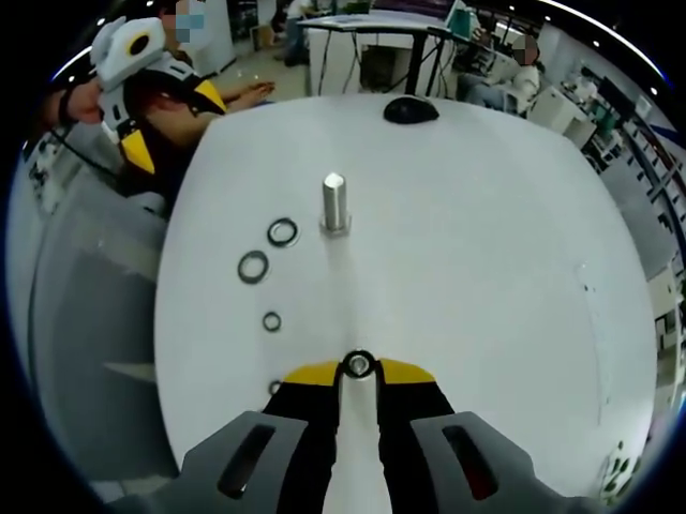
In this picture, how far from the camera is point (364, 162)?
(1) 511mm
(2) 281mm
2
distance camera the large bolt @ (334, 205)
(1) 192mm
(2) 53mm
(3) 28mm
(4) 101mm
1
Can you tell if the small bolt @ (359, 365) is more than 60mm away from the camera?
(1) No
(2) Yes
2
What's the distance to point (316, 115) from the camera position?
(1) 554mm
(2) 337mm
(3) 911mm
2
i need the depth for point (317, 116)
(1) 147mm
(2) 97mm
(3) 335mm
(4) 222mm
3
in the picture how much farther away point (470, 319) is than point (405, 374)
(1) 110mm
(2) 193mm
1
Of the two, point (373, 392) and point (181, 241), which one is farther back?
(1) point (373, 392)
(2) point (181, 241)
2
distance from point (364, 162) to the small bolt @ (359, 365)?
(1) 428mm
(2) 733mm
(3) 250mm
3
